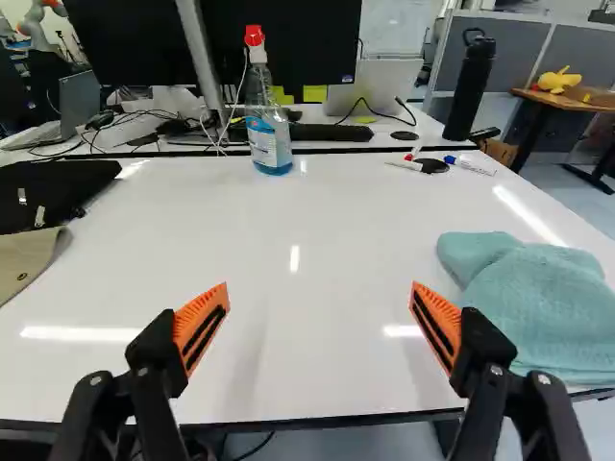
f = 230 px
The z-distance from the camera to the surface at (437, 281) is 29.8 cm.
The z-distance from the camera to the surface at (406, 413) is 19.3 cm.
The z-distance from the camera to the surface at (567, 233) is 37.0 cm.
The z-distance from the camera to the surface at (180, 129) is 67.7 cm.
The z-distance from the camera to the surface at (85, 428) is 8.2 cm.
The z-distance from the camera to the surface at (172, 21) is 48.0 cm.
